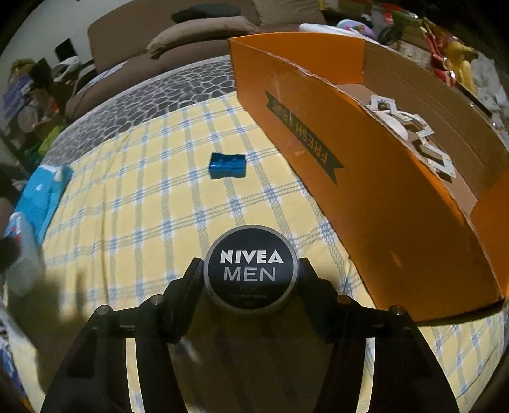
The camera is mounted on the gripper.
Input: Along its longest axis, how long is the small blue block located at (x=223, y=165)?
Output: 3 cm
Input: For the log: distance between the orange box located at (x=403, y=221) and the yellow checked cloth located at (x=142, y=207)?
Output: 19 cm
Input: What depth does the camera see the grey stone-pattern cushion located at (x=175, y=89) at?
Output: 30 cm
